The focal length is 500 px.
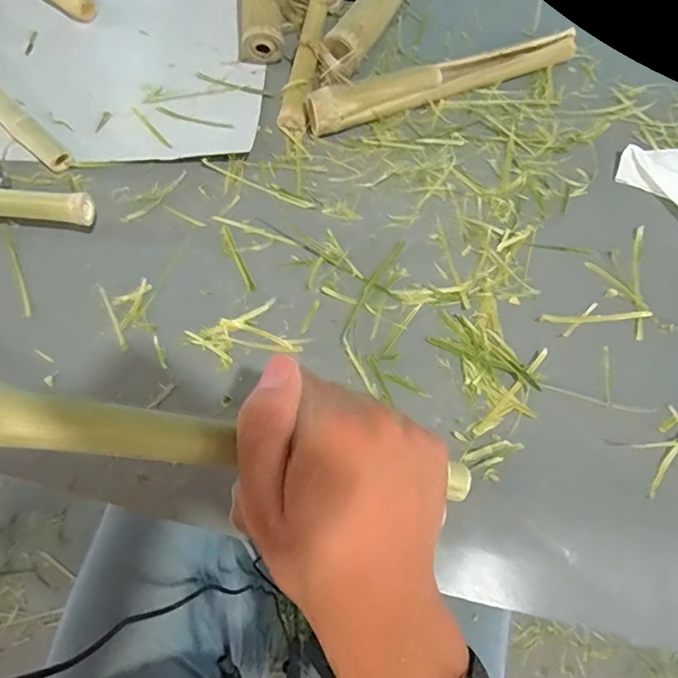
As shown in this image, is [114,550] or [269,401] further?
[114,550]

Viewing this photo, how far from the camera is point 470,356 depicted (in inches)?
12.87

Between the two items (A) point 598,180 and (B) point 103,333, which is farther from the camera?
(A) point 598,180

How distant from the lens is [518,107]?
1.427ft

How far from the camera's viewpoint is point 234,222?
14.75 inches

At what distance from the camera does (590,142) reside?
420mm

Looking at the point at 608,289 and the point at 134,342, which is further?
the point at 608,289

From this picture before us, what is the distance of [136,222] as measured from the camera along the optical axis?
374 millimetres

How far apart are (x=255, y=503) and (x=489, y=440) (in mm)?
159

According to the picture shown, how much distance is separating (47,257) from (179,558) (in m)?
0.365

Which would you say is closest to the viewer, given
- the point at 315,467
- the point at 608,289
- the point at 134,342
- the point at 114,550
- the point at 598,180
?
the point at 315,467

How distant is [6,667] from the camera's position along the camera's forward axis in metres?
0.910

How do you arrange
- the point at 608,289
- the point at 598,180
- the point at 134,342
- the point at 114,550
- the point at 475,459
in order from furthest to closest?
the point at 114,550, the point at 598,180, the point at 608,289, the point at 134,342, the point at 475,459

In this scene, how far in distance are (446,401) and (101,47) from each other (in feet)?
1.443

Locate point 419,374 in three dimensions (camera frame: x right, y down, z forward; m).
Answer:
(0.051, 0.023, 0.321)

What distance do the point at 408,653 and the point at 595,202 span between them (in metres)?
0.346

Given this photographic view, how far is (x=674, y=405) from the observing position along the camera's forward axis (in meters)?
0.318

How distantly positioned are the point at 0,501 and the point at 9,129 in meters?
0.926

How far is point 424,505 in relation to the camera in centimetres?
21.6

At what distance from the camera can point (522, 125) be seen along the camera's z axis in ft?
1.396

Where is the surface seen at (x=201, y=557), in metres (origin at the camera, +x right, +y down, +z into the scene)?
(-0.158, 0.250, 0.573)

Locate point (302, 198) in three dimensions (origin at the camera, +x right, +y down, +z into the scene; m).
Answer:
(-0.028, -0.109, 0.388)

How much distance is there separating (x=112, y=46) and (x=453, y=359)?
420mm
